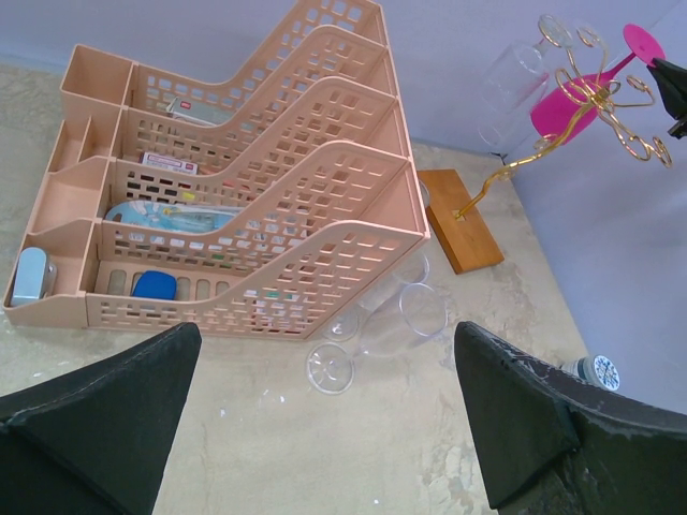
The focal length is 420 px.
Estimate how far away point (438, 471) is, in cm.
54.9
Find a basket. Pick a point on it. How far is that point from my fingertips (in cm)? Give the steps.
Where the fingertips would meet: at (325, 331), depth ~ 14.8 cm
Basket: at (318, 171), depth ~ 37.8 cm
Forward = object depth - fingertip depth = 37.8 - 14.8 = 23.0 cm
Right of the fingertips ~ -2.0 cm
Down from the fingertips ~ -10.6 cm
Distance = sqrt(forward**2 + right**2 + down**2) = sqrt(23.0**2 + (-2.0)**2 + (-10.6)**2) = 25.4 cm
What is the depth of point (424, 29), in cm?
66.8
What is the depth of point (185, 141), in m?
0.55
